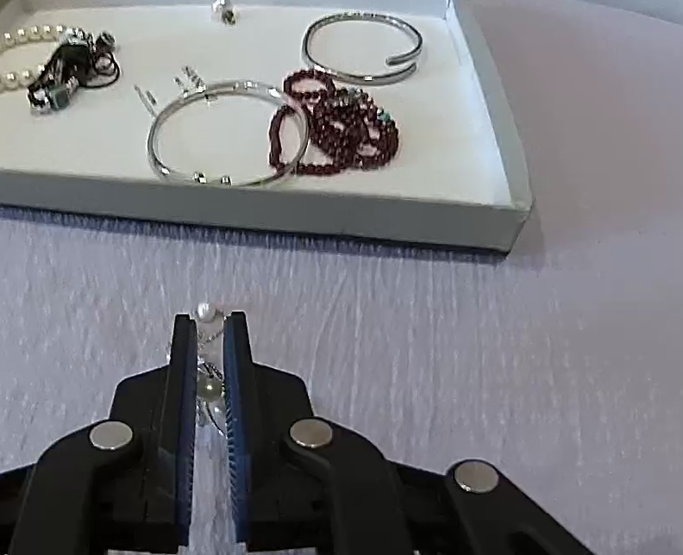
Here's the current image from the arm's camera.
pixel 115,85 camera depth:
24.1 cm
pixel 583,410 depth from viewpoint:
16.6 cm
pixel 580,519 distance to camera:
14.5 cm
distance camera to pixel 105,116:
22.7 cm
sensor-to-pixel 90,277 distance:
17.7 cm
